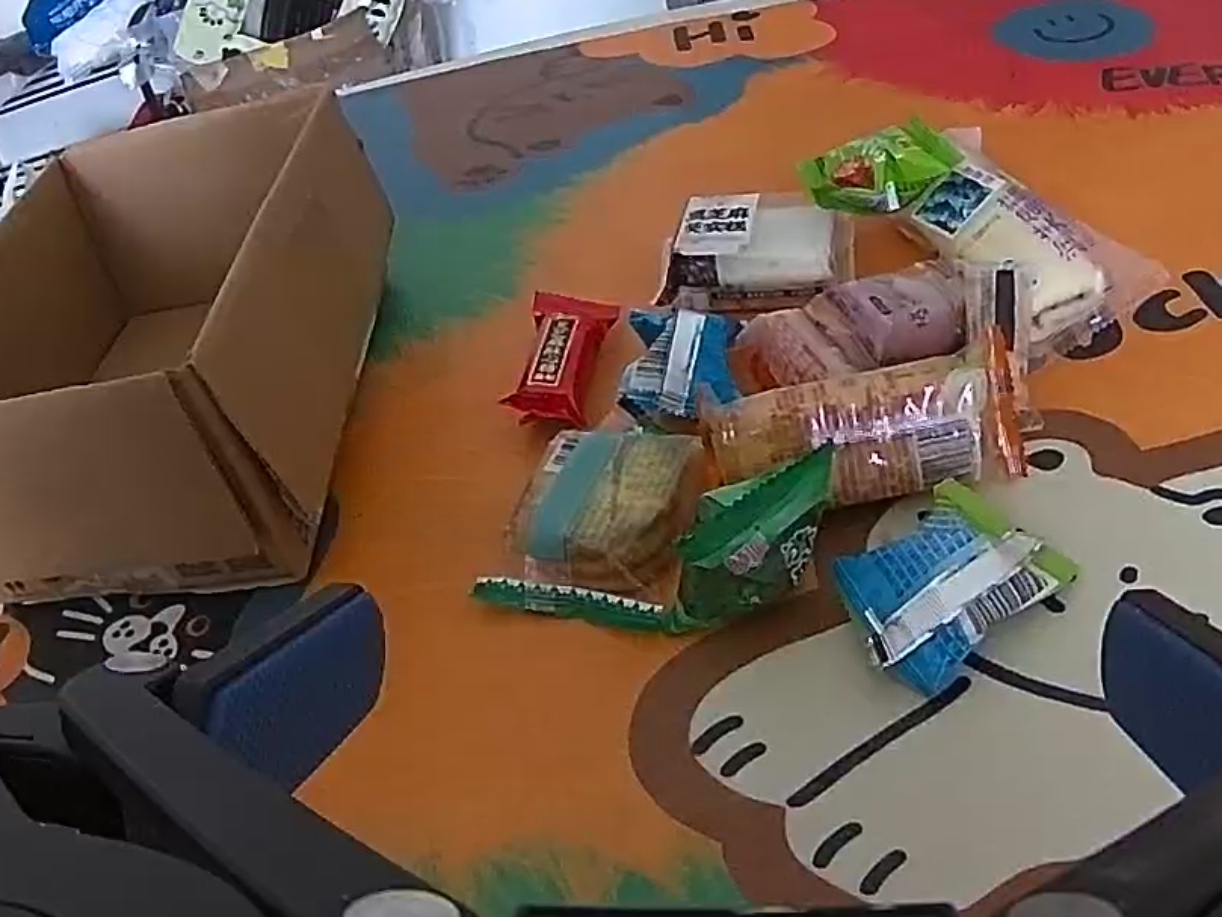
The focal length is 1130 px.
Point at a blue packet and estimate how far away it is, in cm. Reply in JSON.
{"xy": [683, 369], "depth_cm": 38.8}
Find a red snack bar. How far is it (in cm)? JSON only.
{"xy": [573, 328], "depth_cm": 42.6}
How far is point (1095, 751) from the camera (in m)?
0.270
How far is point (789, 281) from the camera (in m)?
0.432
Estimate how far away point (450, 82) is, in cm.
69.9
